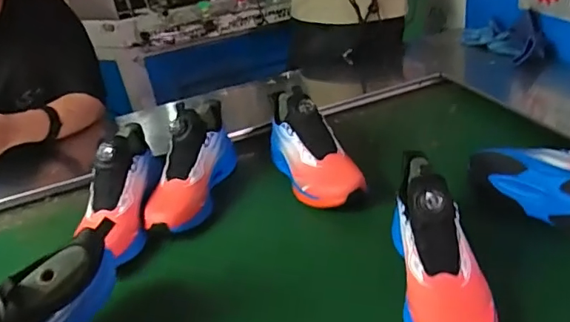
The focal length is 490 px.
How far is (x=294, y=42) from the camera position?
1359 mm

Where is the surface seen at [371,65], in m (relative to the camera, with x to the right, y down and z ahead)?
(0.211, -0.233, 1.175)

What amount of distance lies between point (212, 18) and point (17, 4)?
1.884 ft

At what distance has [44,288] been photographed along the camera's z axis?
50.0 cm

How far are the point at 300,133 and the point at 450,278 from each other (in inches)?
13.41

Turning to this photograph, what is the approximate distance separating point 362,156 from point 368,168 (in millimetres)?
35

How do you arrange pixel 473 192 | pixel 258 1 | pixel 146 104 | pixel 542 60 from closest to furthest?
1. pixel 473 192
2. pixel 542 60
3. pixel 258 1
4. pixel 146 104

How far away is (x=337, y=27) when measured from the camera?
1.193m

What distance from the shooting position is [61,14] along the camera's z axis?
1.053 metres

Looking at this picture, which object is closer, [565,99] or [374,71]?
[565,99]

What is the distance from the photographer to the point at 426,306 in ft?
1.715

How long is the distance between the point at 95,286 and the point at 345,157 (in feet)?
1.307

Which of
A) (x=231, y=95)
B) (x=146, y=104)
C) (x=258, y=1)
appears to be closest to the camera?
(x=258, y=1)

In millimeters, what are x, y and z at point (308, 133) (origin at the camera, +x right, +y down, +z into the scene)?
(38, -43, 777)

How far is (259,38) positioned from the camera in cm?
164.0

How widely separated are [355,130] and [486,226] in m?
0.322

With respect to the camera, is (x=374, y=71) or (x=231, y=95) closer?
(x=374, y=71)

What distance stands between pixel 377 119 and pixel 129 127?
0.470 metres

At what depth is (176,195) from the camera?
0.762m

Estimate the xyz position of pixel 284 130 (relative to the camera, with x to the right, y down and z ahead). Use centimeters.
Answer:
(0.0, -5.2, 81.8)

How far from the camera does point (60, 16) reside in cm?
105.2

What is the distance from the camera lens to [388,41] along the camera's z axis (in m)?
1.187

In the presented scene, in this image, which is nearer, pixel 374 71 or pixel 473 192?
pixel 473 192
